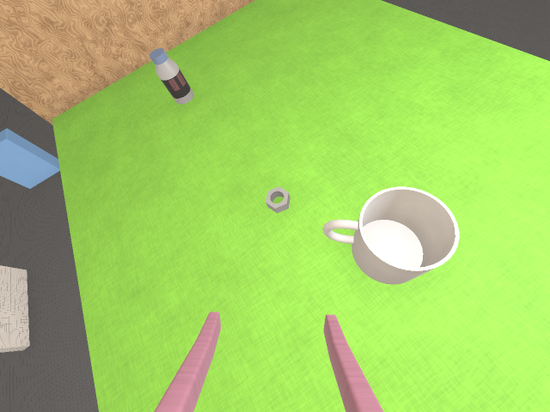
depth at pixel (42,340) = 121.0cm
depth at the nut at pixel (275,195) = 35.3cm
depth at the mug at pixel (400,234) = 29.3cm
